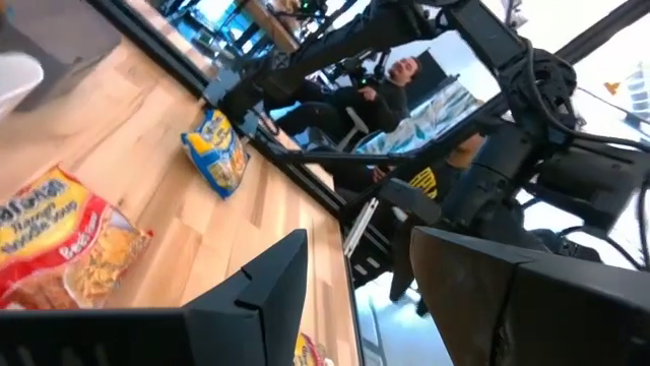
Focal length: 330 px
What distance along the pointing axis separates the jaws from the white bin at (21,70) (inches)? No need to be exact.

Looks like 7 inches.

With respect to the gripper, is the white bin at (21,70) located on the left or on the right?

From what I can see, left.

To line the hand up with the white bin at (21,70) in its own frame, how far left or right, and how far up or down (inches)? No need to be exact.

The sideways and vertical offset from the gripper's axis to the white bin at (21,70) is 10 inches left and 2 inches up.

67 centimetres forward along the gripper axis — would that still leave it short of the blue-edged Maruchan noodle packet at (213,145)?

nope

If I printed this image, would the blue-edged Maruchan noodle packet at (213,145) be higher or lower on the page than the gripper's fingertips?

In the image, the blue-edged Maruchan noodle packet at (213,145) appears higher than the gripper's fingertips.

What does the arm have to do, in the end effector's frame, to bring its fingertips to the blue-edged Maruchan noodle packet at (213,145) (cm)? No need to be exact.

You'd move 18 centimetres left, 6 centimetres down and 38 centimetres forward.

